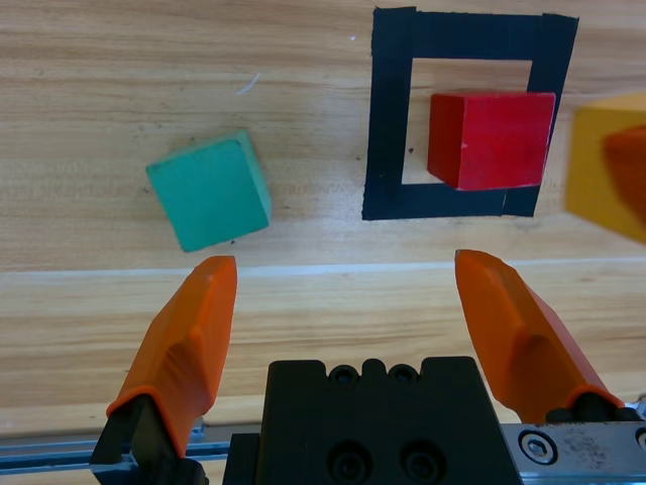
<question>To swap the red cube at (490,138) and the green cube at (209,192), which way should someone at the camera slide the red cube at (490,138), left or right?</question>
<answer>left</answer>
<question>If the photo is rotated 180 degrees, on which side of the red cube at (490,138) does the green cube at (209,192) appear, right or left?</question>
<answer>right</answer>
